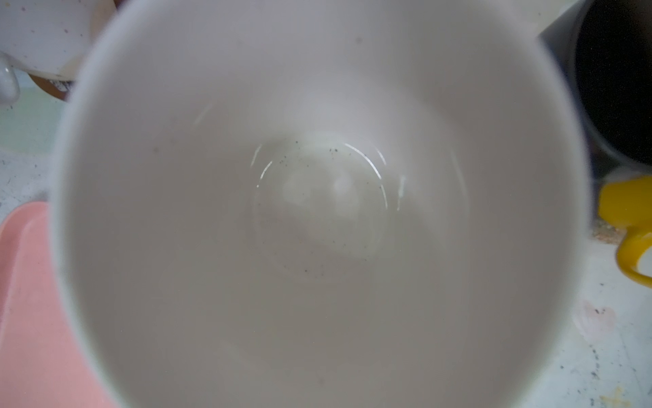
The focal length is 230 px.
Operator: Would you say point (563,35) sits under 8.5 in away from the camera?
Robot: Yes
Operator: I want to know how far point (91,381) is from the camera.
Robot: 7.6 in
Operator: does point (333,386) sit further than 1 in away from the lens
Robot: Yes
